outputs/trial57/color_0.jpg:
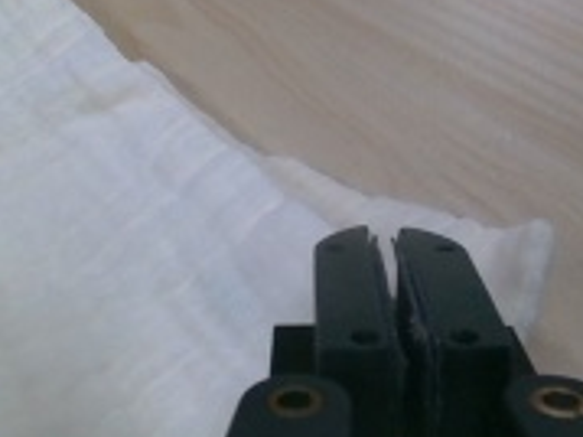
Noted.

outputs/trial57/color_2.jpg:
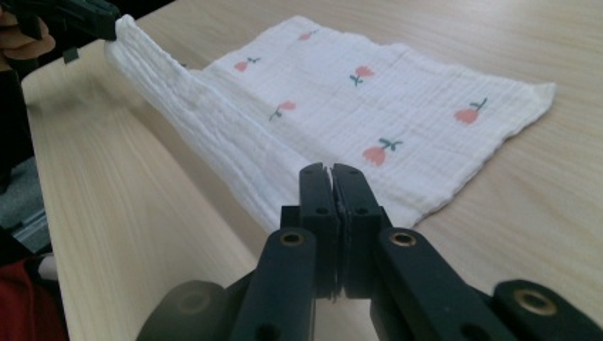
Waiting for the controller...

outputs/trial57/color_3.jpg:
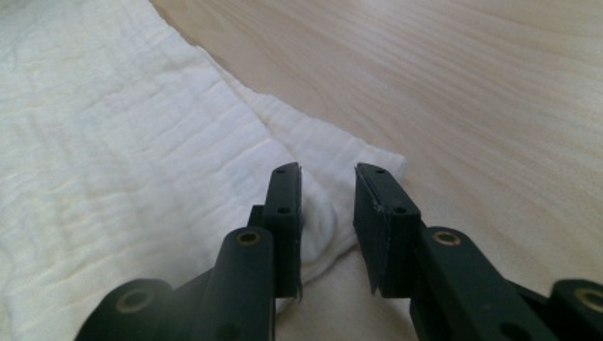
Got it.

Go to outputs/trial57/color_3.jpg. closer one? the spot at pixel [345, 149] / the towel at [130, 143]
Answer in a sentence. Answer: The spot at pixel [345, 149] is closer.
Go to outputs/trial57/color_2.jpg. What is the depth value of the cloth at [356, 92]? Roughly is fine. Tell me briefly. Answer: 27 centimetres.
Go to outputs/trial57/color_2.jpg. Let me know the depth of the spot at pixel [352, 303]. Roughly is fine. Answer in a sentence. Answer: The spot at pixel [352, 303] sits about 16 centimetres away.
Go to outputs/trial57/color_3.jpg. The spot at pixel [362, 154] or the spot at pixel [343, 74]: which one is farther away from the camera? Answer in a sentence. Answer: The spot at pixel [343, 74] is deeper.
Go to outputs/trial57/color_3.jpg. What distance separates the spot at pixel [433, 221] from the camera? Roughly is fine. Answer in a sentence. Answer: I'd estimate 11 centimetres.
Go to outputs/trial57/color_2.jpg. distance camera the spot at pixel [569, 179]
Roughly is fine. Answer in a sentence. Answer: That's 18 centimetres.
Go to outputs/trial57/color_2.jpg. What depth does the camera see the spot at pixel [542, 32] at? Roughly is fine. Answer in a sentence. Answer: That's 26 centimetres.
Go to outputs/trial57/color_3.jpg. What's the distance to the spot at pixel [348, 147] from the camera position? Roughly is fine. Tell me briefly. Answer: 12 centimetres or so.
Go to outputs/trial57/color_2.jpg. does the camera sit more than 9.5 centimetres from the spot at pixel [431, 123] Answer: yes
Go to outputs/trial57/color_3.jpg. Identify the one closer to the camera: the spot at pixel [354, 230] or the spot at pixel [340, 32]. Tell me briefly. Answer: The spot at pixel [354, 230], it seems.
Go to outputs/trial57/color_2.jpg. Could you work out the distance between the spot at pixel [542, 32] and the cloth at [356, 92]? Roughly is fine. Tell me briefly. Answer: Straight line: 17 centimetres.
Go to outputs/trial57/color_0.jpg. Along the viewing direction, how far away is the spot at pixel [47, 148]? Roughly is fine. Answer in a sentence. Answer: I'd estimate 19 centimetres.
